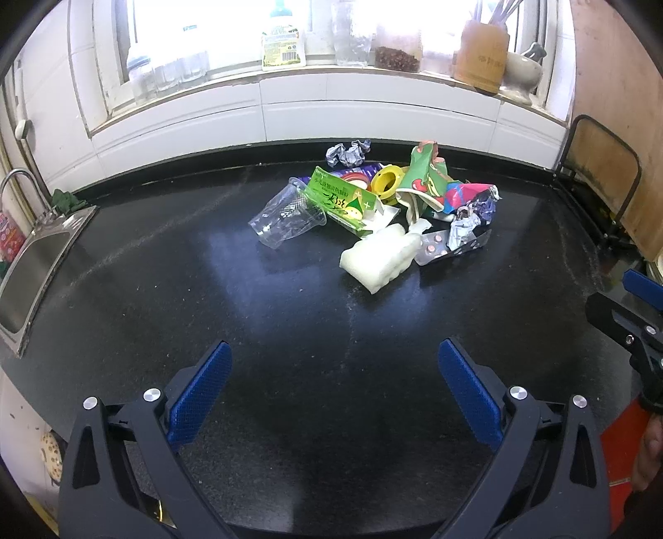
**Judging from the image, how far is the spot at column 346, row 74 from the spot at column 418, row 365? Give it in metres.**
0.42

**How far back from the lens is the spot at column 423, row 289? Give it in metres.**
0.25

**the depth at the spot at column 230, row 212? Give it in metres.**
0.34

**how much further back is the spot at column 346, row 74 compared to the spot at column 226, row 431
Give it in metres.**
0.17

